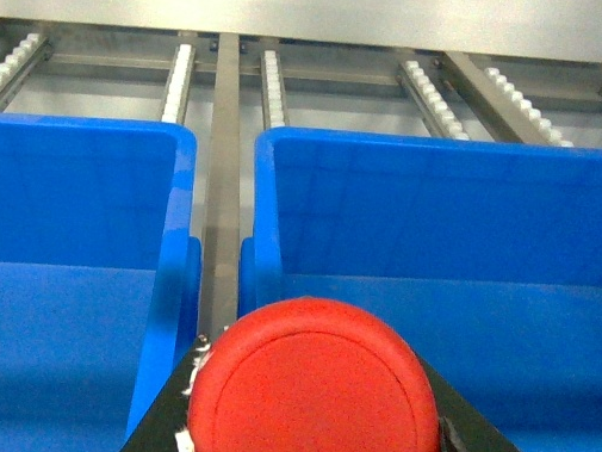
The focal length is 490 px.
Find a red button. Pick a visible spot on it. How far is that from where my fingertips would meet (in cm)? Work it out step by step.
Where the fingertips would meet: at (296, 352), depth ≈ 10.0 cm
Red button: at (312, 410), depth ≈ 6.8 cm
Forward = object depth - fingertip depth = 6.8 - 10.0 = -3.2 cm
Right of the fingertips ≈ -0.1 cm
Down from the fingertips ≈ 0.1 cm
Distance = sqrt(forward^2 + right^2 + down^2) = sqrt((-3.2)^2 + (-0.1)^2 + 0.1^2) = 3.2 cm
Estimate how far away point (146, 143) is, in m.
0.371
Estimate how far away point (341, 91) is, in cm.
97.7
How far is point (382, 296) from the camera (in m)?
0.471
